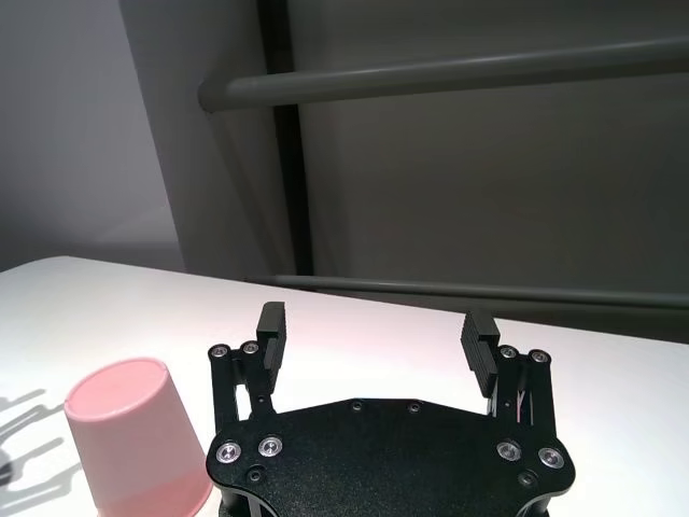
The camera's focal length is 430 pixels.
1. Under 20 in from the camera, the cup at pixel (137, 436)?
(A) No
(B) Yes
B
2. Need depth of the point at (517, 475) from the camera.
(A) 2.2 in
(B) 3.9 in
B
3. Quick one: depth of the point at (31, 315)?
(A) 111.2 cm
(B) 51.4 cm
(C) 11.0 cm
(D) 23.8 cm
B
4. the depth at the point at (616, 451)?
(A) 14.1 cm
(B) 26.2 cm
B
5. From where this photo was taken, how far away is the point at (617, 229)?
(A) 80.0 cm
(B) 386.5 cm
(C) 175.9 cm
A
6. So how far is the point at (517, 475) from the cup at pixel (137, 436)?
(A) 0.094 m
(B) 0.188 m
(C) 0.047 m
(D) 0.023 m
B
